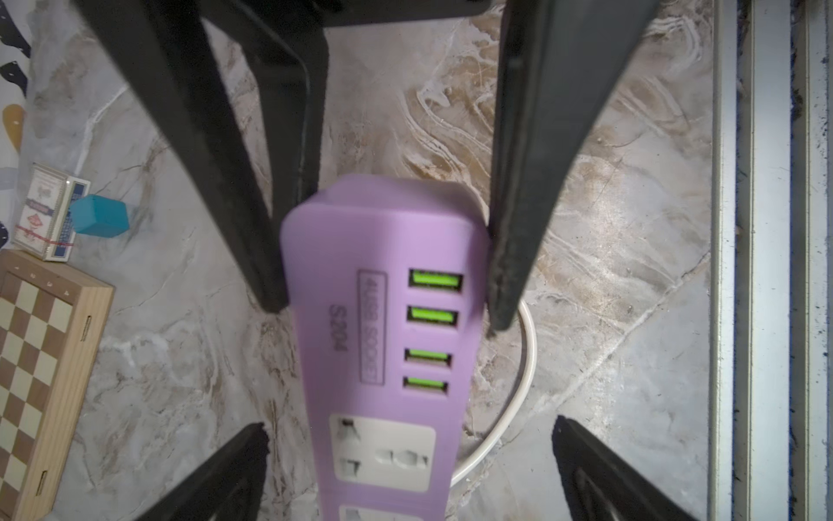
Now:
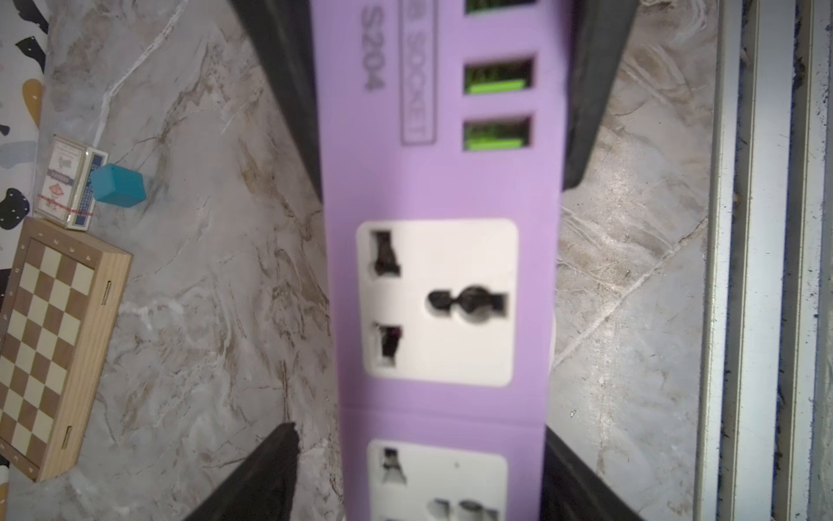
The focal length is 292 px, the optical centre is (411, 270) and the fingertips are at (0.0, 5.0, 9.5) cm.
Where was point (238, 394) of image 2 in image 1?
[225, 435]
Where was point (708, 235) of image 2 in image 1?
[711, 270]
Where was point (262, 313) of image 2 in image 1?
[250, 349]
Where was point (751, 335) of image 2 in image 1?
[760, 374]
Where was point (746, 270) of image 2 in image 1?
[751, 306]
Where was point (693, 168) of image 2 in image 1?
[693, 201]
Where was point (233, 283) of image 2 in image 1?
[220, 318]
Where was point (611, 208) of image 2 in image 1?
[611, 242]
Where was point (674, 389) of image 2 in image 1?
[682, 431]
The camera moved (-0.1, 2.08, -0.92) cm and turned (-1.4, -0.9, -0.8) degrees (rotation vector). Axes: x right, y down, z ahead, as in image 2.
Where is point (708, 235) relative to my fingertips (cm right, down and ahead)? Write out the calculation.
Same point in image 1: (711, 270)
Lens distortion: small, but non-square pixels can throw off triangulation
Depth by eye ≈ 20.7 cm
Right of the camera = (x - centre x) × depth / focal length = (708 - 411) × 20.7 / 292 = 21.1 cm
Down from the camera = (y - centre y) × depth / focal length = (235 - 270) × 20.7 / 292 = -2.5 cm
From the fingertips = (right, down, depth) - fingertips = (21.1, -2.5, 20.7) - (0.0, 5.0, 9.5) = (21.1, -7.5, 11.2) cm
Between the fingers? no
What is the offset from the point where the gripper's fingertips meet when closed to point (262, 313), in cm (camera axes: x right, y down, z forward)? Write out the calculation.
Same point in image 1: (250, 349)
Lens distortion: small, but non-square pixels can throw off triangulation
Depth by eye ≈ 28.2 cm
Right of the camera ≈ -14.3 cm
Down from the camera ≈ 3.8 cm
From the fingertips = (right, down, depth) - fingertips = (-14.3, 3.8, 28.2) - (0.0, 5.0, 9.5) = (-14.3, -1.2, 18.7) cm
Between the fingers? no
